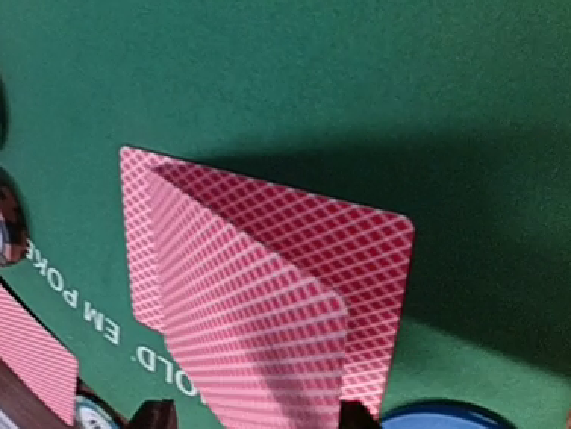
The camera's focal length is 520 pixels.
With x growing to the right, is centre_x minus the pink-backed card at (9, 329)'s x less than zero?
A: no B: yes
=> A: no
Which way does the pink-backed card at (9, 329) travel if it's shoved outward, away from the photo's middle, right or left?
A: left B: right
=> A: left
